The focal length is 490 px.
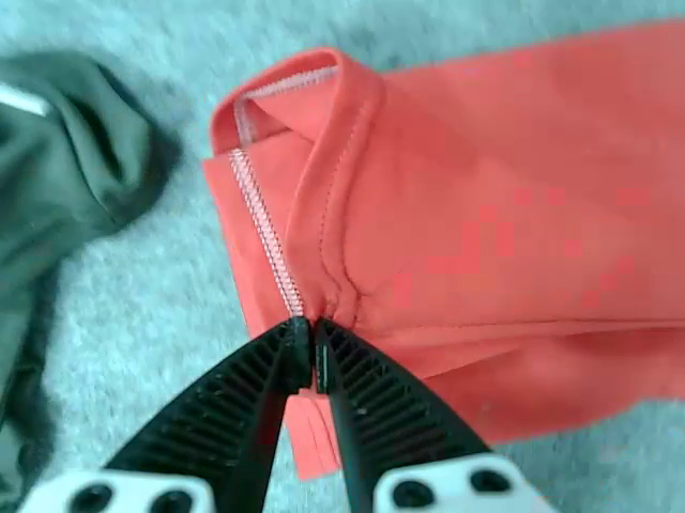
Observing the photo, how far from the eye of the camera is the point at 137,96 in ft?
0.613

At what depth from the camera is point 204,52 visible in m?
0.184

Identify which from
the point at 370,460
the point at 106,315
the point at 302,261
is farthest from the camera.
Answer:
the point at 106,315

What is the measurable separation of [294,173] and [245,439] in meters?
0.097

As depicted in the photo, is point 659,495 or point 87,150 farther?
point 659,495

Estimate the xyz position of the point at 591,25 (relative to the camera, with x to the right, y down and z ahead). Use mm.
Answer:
(95, -82, 177)

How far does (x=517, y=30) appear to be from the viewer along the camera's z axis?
0.179m

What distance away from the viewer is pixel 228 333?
20.4 cm

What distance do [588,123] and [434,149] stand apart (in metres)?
0.053

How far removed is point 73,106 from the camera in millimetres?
168

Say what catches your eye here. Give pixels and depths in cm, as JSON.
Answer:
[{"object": "red shirt", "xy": [481, 192], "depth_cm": 16.6}]

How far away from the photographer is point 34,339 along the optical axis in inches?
8.18

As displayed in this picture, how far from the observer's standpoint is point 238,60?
0.184 meters

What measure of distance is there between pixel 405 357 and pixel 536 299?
0.049 metres

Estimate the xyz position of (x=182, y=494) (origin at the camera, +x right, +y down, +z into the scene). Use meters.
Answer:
(-0.022, 0.036, 0.072)

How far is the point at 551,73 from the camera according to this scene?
16.5cm

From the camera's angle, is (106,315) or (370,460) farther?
(106,315)

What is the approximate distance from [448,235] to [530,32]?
82 millimetres
